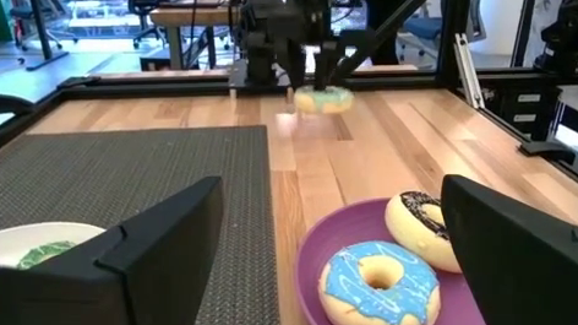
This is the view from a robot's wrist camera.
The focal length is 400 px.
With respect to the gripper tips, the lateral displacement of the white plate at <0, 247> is 10.2 inches to the left.
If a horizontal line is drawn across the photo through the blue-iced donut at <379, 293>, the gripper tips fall above it.
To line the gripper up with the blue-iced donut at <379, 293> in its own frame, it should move 1.7 inches to the right and 5.4 inches down.
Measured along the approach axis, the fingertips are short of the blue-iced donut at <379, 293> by 4.4 inches.
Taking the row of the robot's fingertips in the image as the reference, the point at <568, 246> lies below it.
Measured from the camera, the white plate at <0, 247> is 12.8 inches away.
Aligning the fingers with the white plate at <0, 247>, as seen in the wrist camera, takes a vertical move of 5.8 inches down.
